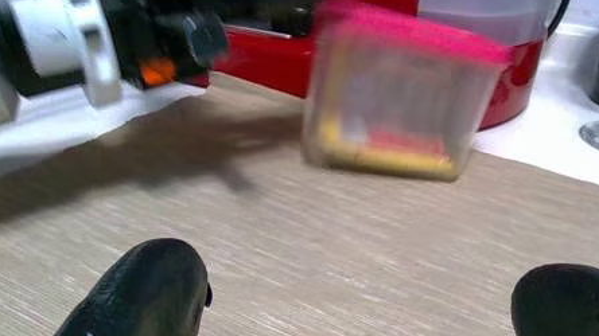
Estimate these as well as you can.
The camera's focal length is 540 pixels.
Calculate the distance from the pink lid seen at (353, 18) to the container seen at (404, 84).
3.9 cm.
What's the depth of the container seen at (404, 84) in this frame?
25.9 cm.
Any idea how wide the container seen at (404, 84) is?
8.7 cm.
